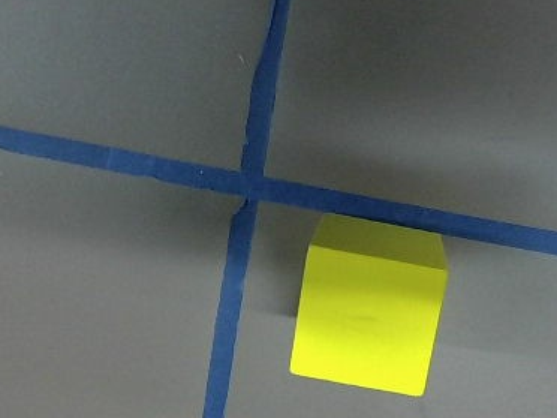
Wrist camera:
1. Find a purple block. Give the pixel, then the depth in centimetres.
Not found.
2. Give a pixel on the block, and its distance along the optical axis in centimetres.
[369, 312], 23.7 cm
3. How far off is pixel [126, 264] from whoever took this picture in centimetres?
30.3 cm.
